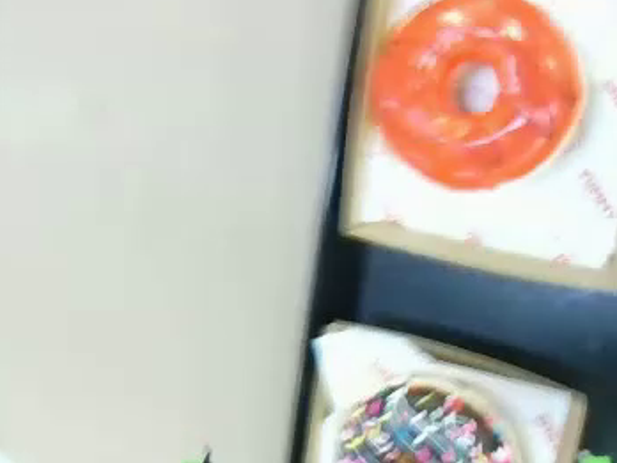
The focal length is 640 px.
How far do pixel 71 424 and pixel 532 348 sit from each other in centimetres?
39.2

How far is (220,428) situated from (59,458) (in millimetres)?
216

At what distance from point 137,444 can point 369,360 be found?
0.806 ft

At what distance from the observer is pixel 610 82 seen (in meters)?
0.251

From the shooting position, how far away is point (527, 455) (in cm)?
26.4

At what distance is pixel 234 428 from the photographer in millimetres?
400

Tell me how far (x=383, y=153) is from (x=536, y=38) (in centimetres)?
8.7

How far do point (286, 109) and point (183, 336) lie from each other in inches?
6.49

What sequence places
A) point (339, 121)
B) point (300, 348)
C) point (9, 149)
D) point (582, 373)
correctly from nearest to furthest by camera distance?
point (582, 373)
point (339, 121)
point (300, 348)
point (9, 149)

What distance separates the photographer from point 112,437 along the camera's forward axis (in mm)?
474

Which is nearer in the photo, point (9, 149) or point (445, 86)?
point (445, 86)

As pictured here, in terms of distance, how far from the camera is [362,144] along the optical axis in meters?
0.301

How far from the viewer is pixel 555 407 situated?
0.255 metres

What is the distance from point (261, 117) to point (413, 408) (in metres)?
0.186

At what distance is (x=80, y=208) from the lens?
46.9cm

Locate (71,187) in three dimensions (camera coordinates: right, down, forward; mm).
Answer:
(-182, -36, 473)

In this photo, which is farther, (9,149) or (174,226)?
(9,149)

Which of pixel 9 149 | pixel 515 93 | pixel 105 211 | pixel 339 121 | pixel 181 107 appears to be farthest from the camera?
pixel 9 149

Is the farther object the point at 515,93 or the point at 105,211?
the point at 105,211

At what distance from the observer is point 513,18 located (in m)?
0.250

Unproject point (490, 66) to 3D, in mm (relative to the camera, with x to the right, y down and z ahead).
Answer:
(74, -70, 257)

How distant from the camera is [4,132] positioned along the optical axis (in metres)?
0.525

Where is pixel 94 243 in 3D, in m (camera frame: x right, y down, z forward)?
(-0.159, 0.007, 0.463)
